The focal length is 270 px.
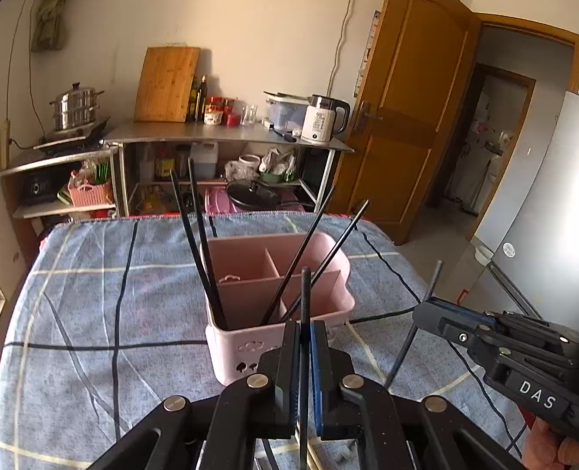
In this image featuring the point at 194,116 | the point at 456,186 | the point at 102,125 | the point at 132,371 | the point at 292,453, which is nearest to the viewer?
the point at 292,453

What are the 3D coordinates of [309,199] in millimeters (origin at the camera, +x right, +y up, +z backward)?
(116, 207, -1553)

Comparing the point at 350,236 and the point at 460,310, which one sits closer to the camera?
the point at 460,310

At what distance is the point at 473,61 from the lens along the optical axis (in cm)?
121.4

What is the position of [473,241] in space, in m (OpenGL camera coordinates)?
(2.024, -0.032, -2.451)

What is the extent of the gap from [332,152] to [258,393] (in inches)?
52.20

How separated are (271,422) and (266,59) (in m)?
1.658

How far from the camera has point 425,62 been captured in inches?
46.59

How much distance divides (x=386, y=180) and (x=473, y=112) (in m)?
2.117

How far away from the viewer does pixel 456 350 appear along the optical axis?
353 millimetres

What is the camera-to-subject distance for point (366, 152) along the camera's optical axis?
4.805 ft

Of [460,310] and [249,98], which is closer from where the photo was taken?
[460,310]

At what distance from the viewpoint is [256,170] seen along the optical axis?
1.556 metres

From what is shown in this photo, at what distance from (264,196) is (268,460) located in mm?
1247

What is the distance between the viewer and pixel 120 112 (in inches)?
47.44

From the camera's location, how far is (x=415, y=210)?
1878 millimetres

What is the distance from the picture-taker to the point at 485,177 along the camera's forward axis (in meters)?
3.133

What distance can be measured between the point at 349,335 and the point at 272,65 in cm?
152.3

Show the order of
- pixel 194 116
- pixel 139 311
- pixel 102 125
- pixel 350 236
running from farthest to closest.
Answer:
1. pixel 194 116
2. pixel 102 125
3. pixel 350 236
4. pixel 139 311

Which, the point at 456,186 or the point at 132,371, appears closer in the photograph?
the point at 132,371

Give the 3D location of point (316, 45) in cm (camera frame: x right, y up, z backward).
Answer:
(14.2, 116.1, -133.1)

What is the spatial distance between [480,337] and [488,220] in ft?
9.705

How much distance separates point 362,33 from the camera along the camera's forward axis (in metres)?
1.336
